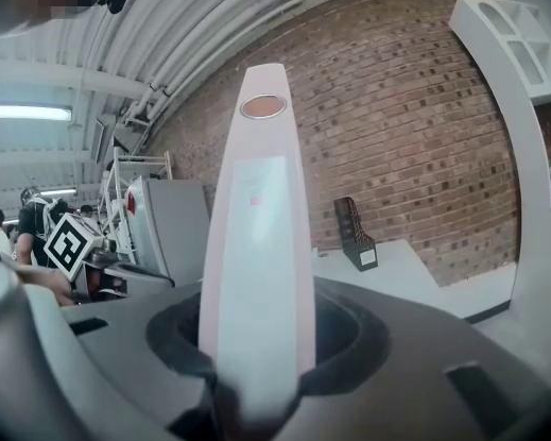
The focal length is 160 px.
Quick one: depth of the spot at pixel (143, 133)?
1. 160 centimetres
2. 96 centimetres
1.
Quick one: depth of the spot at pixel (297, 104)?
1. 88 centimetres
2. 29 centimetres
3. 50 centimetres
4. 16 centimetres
1.
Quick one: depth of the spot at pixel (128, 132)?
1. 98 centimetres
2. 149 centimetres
2.
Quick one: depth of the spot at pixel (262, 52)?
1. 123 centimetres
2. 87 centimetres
2.
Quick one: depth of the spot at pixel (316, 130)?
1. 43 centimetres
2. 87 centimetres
2.
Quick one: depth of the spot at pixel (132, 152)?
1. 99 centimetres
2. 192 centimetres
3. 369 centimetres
2.
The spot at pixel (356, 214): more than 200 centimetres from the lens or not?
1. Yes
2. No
2.
